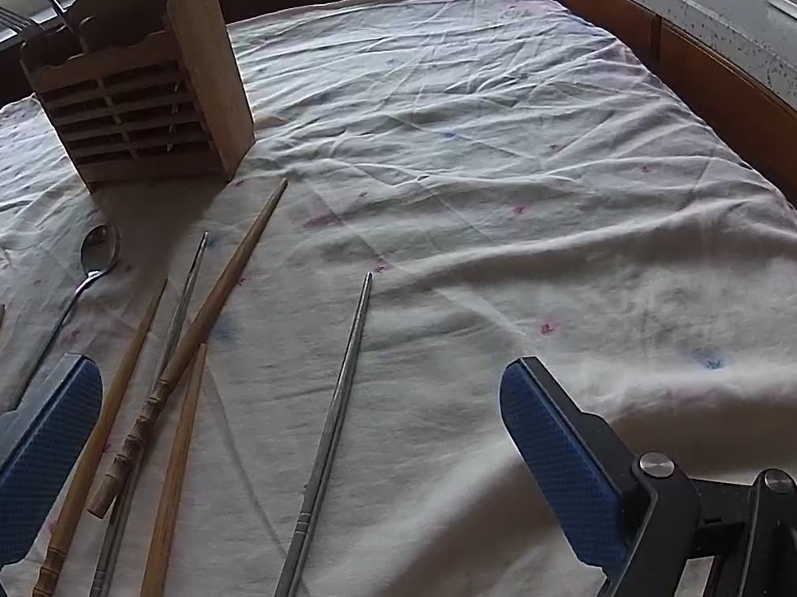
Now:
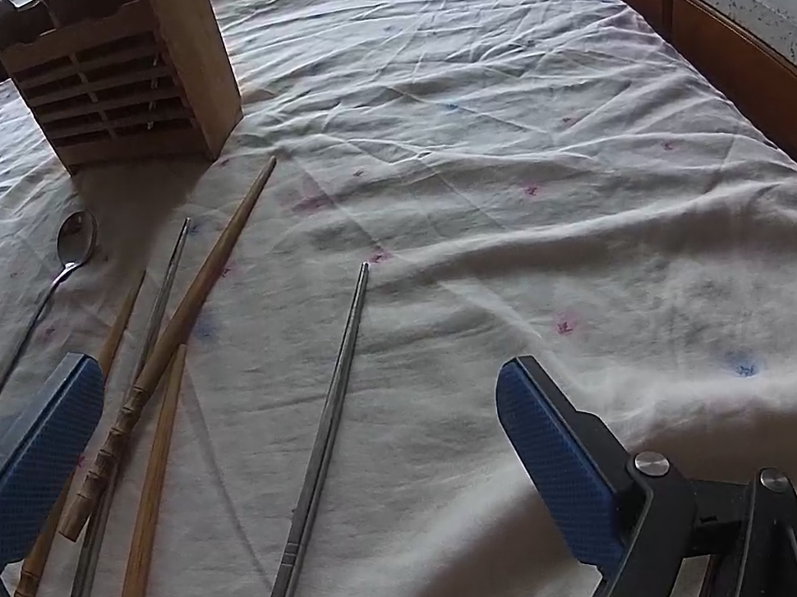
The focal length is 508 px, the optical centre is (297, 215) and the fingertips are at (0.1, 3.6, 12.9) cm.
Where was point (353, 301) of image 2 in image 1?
[359, 306]
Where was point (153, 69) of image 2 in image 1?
[174, 95]
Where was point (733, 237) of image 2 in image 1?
[704, 249]
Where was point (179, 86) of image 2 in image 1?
[199, 111]
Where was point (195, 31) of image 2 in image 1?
[213, 61]
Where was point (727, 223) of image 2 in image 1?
[698, 237]
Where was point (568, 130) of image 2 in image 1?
[555, 155]
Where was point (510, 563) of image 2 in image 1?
[501, 528]
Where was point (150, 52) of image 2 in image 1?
[172, 79]
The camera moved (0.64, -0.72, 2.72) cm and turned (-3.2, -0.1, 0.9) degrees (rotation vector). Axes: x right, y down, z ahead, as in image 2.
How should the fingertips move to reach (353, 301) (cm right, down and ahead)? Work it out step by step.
Same point in image 1: (359, 306)
Lens distortion: small
Corrected for the turn = (359, 306) rotated by (3.2, 0.1, -0.9) degrees = (361, 276)
Disparity in y = 276 − 301 = -25 px
Pixels from centre = 276 − 215 = 61 px
Depth = (focal length × move down − pixels from centre × move ahead) / disparity = (508 × (-0.72) − 61 × 2.72) / (-25) = (-365.76 − 165.92) / (-25) = -531.68 / (-25) = 21.3 cm
Right of the camera = (x − centre x) × depth / focal length = (353 − 297) × 21.3 / 508 = 2.3 cm
Down from the camera = (y − centre y) × depth / focal length = (301 − 215) × 21.3 / 508 = 3.6 cm
Offset = (right, down, depth) − fingertips = (2.3, 3.6, 21.3) − (0.1, 3.6, 12.9) = (2.2, 0.0, 8.4) cm
Would the fingertips close on that exact spot? no
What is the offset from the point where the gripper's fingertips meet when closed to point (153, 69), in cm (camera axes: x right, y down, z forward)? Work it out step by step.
Same point in image 1: (174, 95)
Lens distortion: too large to triangulate
Depth by eye ≈ 29.6 cm
Right of the camera ≈ -8.9 cm
Down from the camera ≈ -9.0 cm
Offset = (right, down, depth) − fingertips = (-8.9, -9.0, 29.6) − (0.1, 3.6, 12.9) = (-9.0, -12.6, 16.7) cm
Would the fingertips close on that exact spot? no
